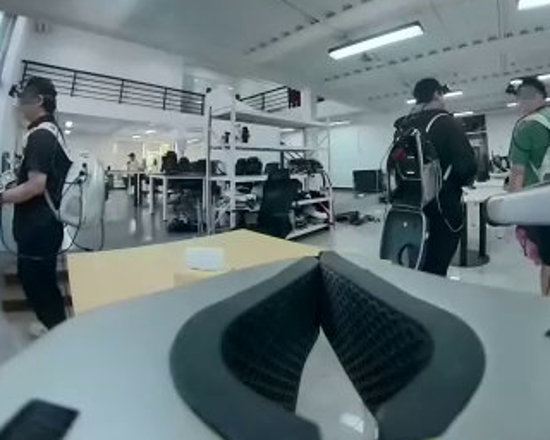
Prompt: Say how far the box at <208, 258> is from the spot at <114, 255>. Answer in m.
Response: Looks like 0.60 metres.

Prompt: Any idea how far the spot at <227, 6> is from the spot at <370, 160> in m?
Response: 4.60 metres or so.

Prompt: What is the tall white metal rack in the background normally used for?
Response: It is used for storing things on its shelves.

Prompt: Give me the range from the camera to the box at <208, 258>. Answer in m.
Response: Roughly 0.85 metres.

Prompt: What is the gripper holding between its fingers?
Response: Nothing

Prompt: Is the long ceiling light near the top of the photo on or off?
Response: On

